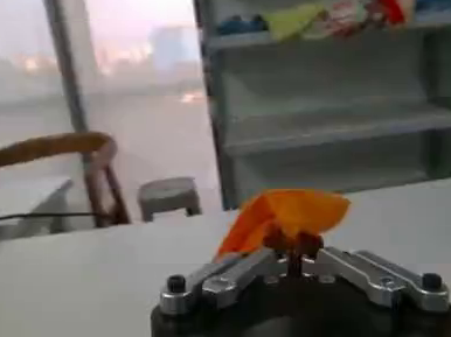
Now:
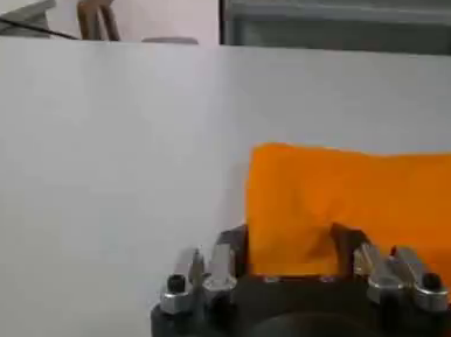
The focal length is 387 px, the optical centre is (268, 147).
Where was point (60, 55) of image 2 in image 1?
[105, 247]
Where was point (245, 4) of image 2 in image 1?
[236, 144]
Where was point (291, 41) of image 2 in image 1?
[279, 163]
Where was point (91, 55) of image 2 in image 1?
[133, 242]
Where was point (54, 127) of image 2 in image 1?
[132, 332]
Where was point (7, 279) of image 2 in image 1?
out of view
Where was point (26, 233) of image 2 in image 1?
out of view
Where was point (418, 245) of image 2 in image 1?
out of view
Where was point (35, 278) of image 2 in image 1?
out of view
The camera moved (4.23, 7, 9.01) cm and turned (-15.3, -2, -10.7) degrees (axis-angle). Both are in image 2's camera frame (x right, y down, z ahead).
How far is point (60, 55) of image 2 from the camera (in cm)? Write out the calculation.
Same point in image 1: (105, 247)
Lens distortion: small
With the camera's turn undone = (105, 247) rotated by (15.3, 2, 10.7) degrees = (118, 112)
Disparity in x = 118 − 60 = 58 px
Pixels from centre = 118 − 268 = -150 px
Depth = (focal length × move right − pixels from centre × move ahead) / disparity = (387 × 4.23 − (-150) × 9.01) / 58 = (1637.01 − (-1351.5)) / 58 = 2988.51 / 58 = 51.5 cm
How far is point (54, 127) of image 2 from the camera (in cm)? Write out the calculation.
Same point in image 1: (132, 332)
Lens distortion: small
With the camera's turn undone = (132, 332) rotated by (15.3, 2, 10.7) degrees = (137, 192)
Disparity in x = 137 − 54 = 83 px
Pixels from centre = 137 − 268 = -131 px
Depth = (focal length × move right − pixels from centre × move ahead) / disparity = (387 × 4.23 − (-131) × 9.01) / 83 = (1637.01 − (-1180.31)) / 83 = 2817.32 / 83 = 33.9 cm
